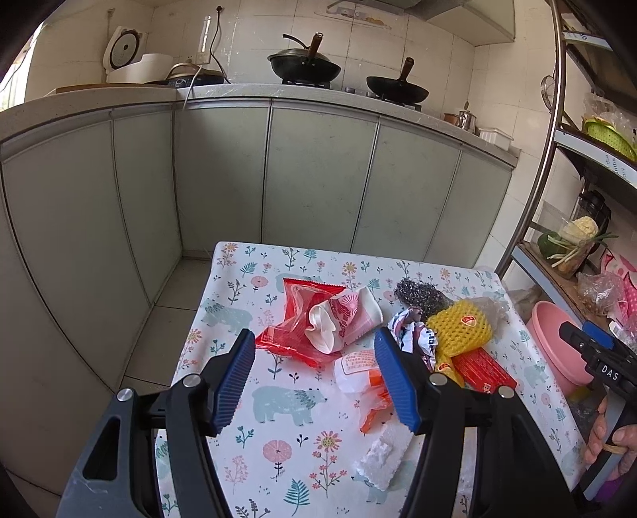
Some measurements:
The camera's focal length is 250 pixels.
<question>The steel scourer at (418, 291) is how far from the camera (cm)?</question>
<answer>The steel scourer at (418, 291) sits about 28.5 centimetres away.</answer>
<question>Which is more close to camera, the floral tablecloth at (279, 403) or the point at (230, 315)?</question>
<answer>I'd say the floral tablecloth at (279, 403).</answer>
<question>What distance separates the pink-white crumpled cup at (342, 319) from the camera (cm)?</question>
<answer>25.1 centimetres from the camera.</answer>
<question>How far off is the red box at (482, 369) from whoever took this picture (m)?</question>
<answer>0.207 metres.</answer>
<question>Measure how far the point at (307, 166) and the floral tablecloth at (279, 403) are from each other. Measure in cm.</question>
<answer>Approximately 83.6 centimetres.</answer>
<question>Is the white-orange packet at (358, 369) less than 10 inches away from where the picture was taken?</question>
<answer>yep</answer>
